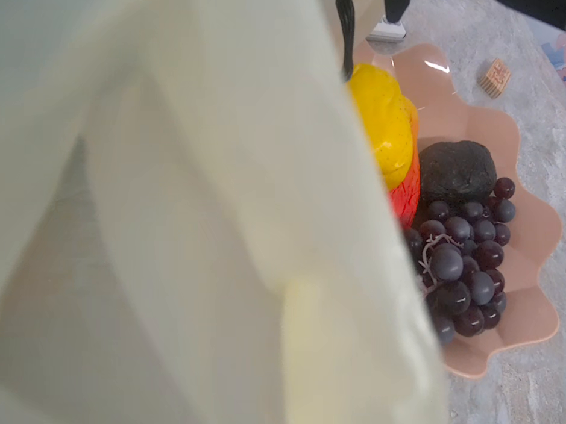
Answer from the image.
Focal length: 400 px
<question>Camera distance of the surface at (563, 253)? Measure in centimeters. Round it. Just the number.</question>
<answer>40</answer>
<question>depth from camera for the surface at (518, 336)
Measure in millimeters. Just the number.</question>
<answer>254</answer>
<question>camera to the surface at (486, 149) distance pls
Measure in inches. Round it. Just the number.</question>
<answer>12</answer>
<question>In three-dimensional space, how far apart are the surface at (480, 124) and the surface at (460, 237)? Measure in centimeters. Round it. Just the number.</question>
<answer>15</answer>
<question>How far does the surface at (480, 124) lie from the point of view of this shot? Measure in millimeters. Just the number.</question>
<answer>345</answer>
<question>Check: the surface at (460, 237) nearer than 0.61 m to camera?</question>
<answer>Yes.</answer>
